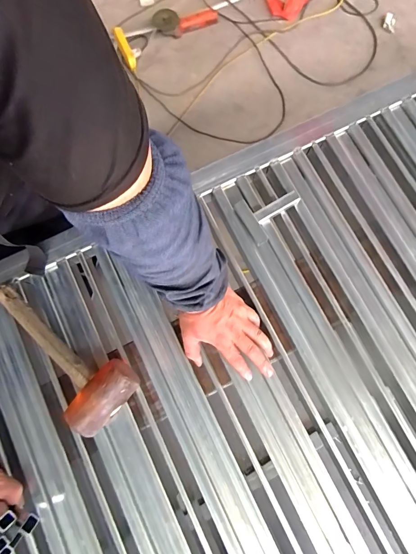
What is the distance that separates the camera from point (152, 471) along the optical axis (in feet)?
1.784

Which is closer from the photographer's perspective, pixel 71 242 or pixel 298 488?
pixel 298 488

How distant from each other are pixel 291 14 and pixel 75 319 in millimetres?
1829

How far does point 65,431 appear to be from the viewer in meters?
0.589

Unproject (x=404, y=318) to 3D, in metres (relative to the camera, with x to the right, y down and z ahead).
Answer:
(0.342, 0.072, 0.584)

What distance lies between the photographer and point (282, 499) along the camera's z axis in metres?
0.525

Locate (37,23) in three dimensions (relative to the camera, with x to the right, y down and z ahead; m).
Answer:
(-0.085, -0.127, 0.168)

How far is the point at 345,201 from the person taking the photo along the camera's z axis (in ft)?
2.077

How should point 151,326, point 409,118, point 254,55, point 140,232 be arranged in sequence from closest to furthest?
point 140,232, point 151,326, point 409,118, point 254,55

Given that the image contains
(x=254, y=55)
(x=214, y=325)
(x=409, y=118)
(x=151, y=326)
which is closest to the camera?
(x=214, y=325)

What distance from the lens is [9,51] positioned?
6.74 inches

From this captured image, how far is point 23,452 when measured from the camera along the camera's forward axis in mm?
563

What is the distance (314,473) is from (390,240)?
0.422 meters

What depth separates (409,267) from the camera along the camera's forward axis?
23.94 inches

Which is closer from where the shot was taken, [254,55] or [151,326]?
[151,326]

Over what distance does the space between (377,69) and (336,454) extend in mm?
1694

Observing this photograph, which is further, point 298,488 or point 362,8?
point 362,8

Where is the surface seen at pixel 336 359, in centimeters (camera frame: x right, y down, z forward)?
(21.5, 13.8, 56.5)

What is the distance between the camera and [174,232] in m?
0.323

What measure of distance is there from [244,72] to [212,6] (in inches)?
15.88

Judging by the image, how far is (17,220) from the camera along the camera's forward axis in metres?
0.635

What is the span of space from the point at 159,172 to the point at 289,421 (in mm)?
450

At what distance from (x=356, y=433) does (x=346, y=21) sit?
1959 mm
